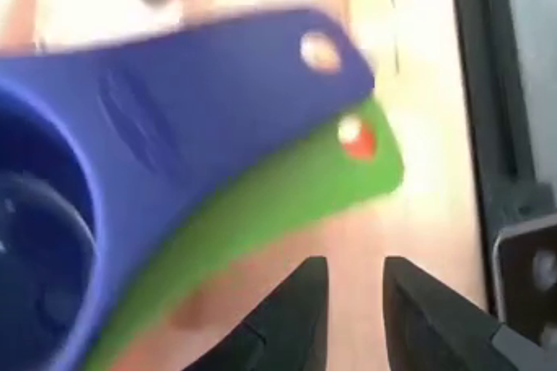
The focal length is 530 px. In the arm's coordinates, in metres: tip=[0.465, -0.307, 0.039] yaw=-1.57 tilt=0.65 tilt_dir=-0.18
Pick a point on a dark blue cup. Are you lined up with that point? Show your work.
Dark blue cup: at (0, 174)
Going straight down, the gripper lands at: (326, 300)
Offset right in the picture ≈ -0.083 m
Offset up in the picture ≈ 0.027 m
Picture right, in the arm's axes = (cos(yaw), sin(yaw)) = (cos(-1.57), sin(-1.57)) = (0.001, -1.000)
Picture up, in the arm's axes = (-sin(yaw), cos(yaw)) = (1.000, 0.001)
Move = offset right × picture right + offset up × picture up = -0.083 × (0.001, -1.000) + 0.027 × (1.000, 0.001) = (0.027, 0.083) m
Target = tip + move = (0.465, -0.307) + (0.027, 0.083) = (0.492, -0.224) m
Distance to move = √(0.027² + 0.083²) = 0.087 m
Lined up (within 0.02 m)? 0.087 ≥ 0.02, so no
